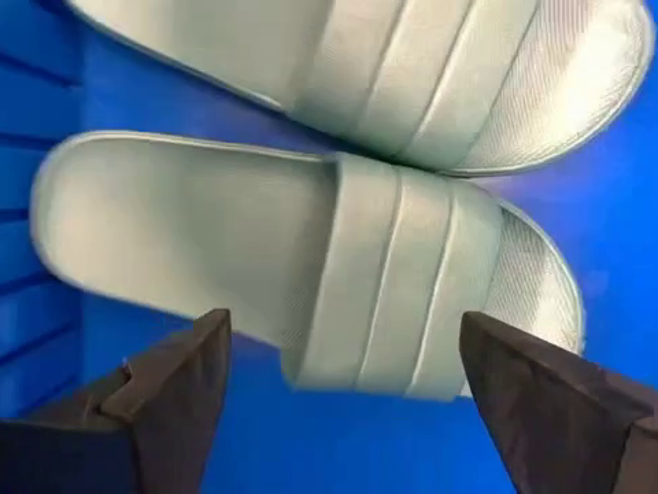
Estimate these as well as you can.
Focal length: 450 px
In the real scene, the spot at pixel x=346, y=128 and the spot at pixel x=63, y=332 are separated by 183 millimeters, point to point.
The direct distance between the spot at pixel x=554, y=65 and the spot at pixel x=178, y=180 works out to 172 millimeters.
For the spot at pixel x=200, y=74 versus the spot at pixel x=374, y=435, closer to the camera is the spot at pixel x=200, y=74.
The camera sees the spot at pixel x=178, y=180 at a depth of 202 millimeters.
